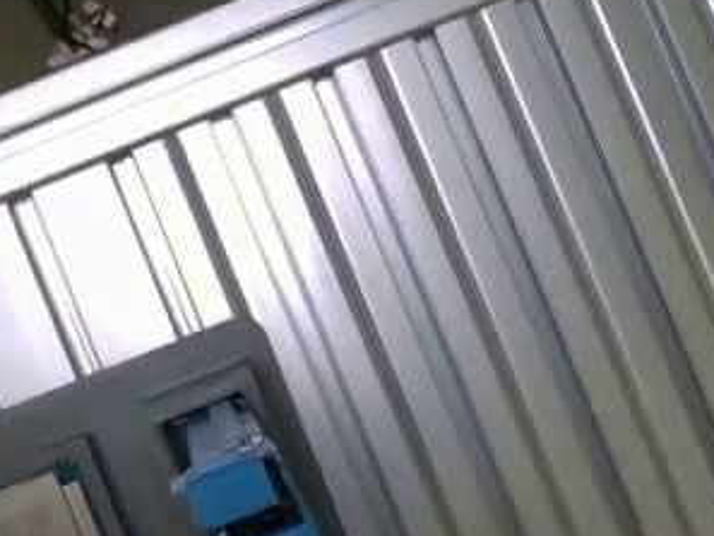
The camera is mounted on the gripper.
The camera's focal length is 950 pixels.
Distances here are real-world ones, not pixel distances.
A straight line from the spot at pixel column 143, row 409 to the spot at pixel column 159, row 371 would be 0.015 m long.
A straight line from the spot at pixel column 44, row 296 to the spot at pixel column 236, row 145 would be 0.089 m long.
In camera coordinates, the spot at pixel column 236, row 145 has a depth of 0.342 m.
